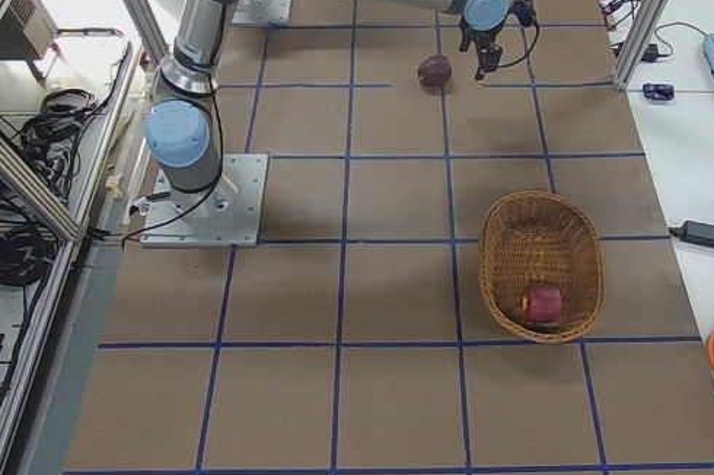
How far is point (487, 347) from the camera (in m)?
1.056
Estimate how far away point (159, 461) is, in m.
0.954
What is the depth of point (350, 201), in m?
1.232
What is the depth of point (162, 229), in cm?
117.9
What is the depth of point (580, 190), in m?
1.246
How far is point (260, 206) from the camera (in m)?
1.221
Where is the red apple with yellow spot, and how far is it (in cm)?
(541, 305), 100.8 cm
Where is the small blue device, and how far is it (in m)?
(650, 91), 1.487 m
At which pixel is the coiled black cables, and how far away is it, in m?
(18, 255), 1.990 m
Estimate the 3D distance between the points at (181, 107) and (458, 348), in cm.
71.7
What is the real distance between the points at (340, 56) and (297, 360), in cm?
87.4
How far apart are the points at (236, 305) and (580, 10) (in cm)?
128.1
